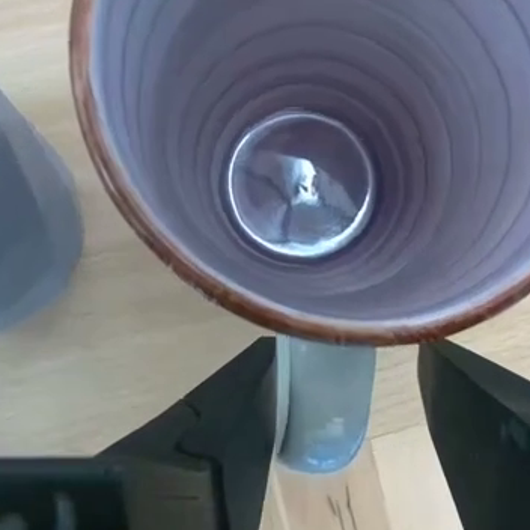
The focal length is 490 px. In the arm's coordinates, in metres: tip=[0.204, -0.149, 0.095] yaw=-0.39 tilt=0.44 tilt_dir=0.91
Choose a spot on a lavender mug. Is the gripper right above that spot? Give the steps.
Lavender mug: at (348, 154)
Where the gripper would land: (308, 333)
Error right in the picture ~ 0.010 m
Error up in the picture ~ 0.057 m
Picture right, in the arm's axes = (cos(yaw), sin(yaw)) = (cos(-0.39), sin(-0.39)) = (0.925, -0.380)
Picture up, in the arm's axes = (-sin(yaw), cos(yaw)) = (0.380, 0.925)
Move = error right * picture right + error up * picture up = 0.010 * (0.925, -0.380) + 0.057 * (0.380, 0.925) = (0.031, 0.049) m
New position = tip + move = (0.204, -0.149) + (0.031, 0.049) = (0.235, -0.100) m
Length of the move = sqrt(0.031**2 + 0.049**2) = 0.058 m
Lined up (within 0.02 m)? 0.058 >= 0.02, so no
